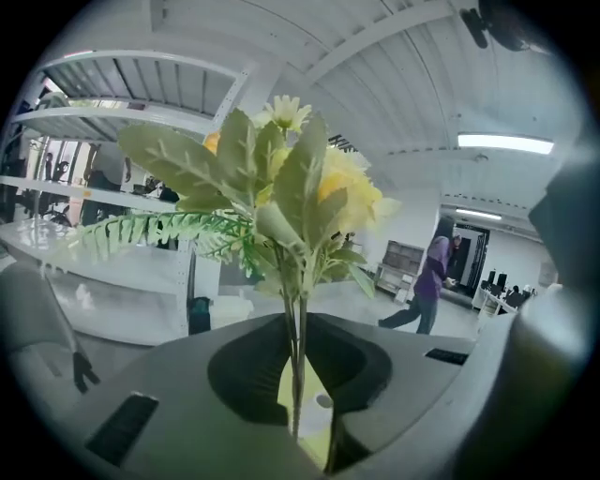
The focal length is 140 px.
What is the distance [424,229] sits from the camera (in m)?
2.556

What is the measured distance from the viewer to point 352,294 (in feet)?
8.760

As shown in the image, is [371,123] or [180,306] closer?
[180,306]

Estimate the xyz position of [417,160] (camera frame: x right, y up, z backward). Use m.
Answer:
(2.195, 1.460, -1.981)

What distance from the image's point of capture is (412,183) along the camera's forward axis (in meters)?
2.722

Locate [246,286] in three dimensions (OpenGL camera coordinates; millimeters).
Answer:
(-614, -544, -1502)

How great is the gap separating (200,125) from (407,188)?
403.5cm

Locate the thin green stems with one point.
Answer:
(295, 370)

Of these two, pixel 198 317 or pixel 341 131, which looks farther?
pixel 341 131

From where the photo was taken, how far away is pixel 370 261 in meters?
3.456

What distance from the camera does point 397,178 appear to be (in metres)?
2.789

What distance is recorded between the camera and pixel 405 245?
9.310ft

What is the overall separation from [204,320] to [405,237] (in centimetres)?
383.6

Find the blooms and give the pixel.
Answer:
(343,191)

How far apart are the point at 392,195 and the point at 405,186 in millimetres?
414

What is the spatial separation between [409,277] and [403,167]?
89.39 inches

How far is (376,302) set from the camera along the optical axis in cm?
246.0

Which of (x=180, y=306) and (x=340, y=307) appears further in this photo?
(x=340, y=307)

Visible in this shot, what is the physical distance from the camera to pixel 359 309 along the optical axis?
81.76 inches
